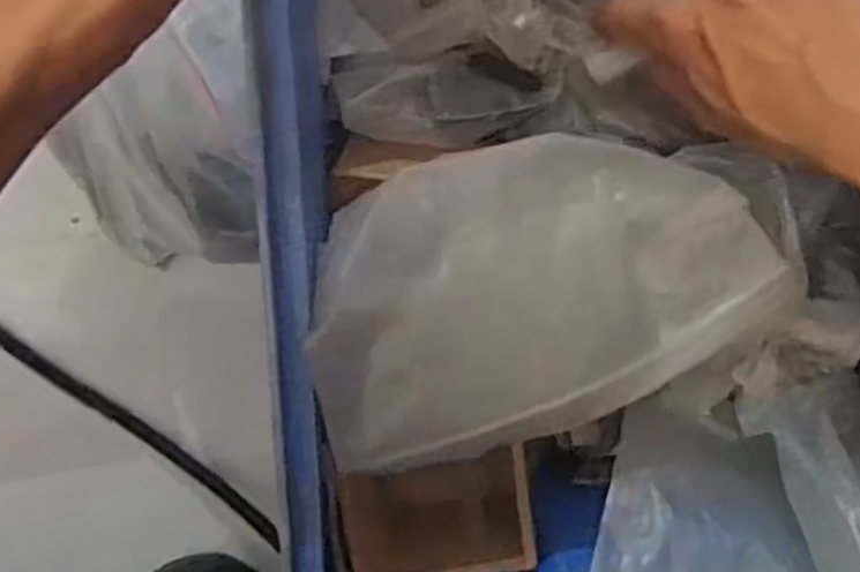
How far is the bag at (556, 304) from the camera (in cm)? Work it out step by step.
Opposite edges: (319, 409), (799, 271)
Real span ≈ 19.5 cm
Span in the image = √((799 − 319)² + (409 − 271)²) = 499 px
Focal length ≈ 880 px
Distance = focal length × real span / span in the image = 880 × 19.5 / 499 = 34.4 cm
